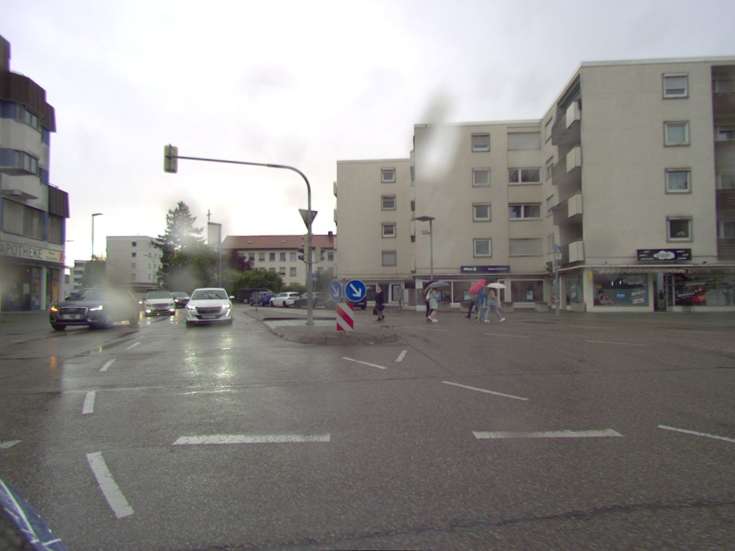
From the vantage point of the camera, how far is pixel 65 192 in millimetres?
36073

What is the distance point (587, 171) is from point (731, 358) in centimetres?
2045

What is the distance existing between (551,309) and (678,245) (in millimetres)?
8144

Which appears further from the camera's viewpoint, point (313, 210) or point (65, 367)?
point (313, 210)

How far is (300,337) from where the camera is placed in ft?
39.0

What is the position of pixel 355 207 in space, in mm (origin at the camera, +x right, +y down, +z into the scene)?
(-1207, -6691, 46388)

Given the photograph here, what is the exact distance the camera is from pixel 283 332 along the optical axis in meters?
13.1

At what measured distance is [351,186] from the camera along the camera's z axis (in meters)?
46.5

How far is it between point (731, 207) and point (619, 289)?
8.35 metres

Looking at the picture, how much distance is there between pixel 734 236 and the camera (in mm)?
25547

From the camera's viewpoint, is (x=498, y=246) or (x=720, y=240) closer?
(x=720, y=240)

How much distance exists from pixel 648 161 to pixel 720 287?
8089 mm

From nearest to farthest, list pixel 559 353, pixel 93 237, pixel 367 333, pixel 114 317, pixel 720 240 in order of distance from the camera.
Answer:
pixel 559 353
pixel 367 333
pixel 114 317
pixel 720 240
pixel 93 237

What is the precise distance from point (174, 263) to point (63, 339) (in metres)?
60.5

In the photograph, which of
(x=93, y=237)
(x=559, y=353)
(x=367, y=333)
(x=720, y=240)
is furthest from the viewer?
(x=93, y=237)

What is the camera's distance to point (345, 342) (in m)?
11.8

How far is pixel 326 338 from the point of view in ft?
38.5

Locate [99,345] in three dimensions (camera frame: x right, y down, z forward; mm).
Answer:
(-6458, 1635, 11240)

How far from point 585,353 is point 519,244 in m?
27.6

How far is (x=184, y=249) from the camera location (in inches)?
2716

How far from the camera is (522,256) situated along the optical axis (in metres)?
35.6

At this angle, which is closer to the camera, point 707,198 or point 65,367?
point 65,367

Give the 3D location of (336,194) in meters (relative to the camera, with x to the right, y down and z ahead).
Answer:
(-3.26, -8.24, 48.09)
